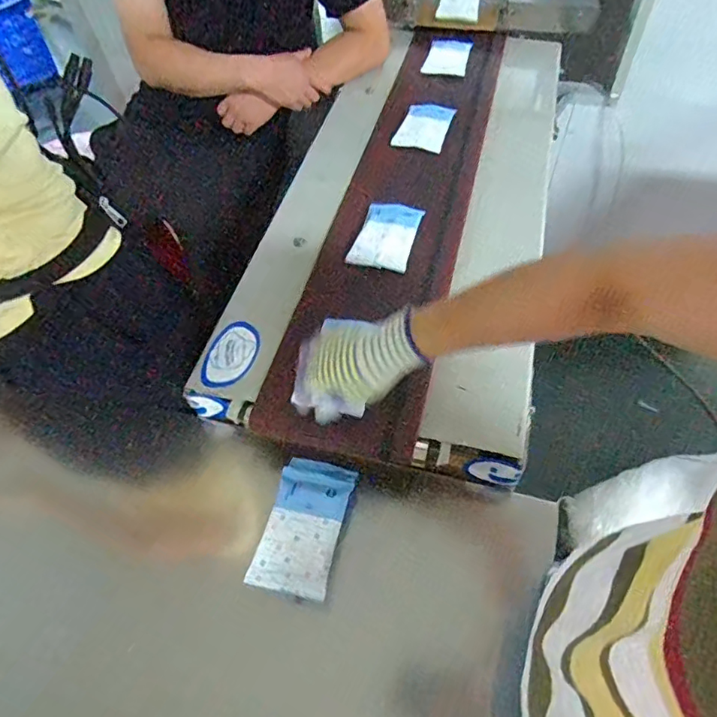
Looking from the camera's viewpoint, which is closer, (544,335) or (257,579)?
(544,335)

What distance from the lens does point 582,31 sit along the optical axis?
1069mm

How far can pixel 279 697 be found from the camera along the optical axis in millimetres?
995

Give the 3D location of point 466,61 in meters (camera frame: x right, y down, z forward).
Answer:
(0.222, -0.606, 1.036)

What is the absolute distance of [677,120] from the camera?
48.79 inches

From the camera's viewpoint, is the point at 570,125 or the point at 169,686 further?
the point at 570,125

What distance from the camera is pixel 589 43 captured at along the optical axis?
42.72 inches

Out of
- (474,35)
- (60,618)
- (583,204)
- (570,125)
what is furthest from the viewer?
(583,204)

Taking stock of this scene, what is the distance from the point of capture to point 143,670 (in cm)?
97.9

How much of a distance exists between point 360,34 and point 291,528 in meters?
0.90

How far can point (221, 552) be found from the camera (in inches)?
40.74

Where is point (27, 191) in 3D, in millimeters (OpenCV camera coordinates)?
(-296, -150, 481)

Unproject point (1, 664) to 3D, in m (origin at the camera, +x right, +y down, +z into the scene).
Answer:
(-0.595, 0.510, 0.931)

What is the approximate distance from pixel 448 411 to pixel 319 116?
0.74 meters

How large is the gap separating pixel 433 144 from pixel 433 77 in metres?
0.26

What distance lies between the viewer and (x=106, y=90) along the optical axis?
4.735ft

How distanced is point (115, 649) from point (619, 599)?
0.94 meters

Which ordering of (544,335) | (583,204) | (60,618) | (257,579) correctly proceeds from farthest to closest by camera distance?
(583,204) > (60,618) > (257,579) > (544,335)

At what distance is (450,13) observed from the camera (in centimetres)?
108.6

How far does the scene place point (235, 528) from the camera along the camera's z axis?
1.04 meters

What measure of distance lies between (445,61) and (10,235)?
905 millimetres

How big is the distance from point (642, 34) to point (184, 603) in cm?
143.4

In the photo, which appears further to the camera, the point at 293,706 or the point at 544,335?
the point at 293,706
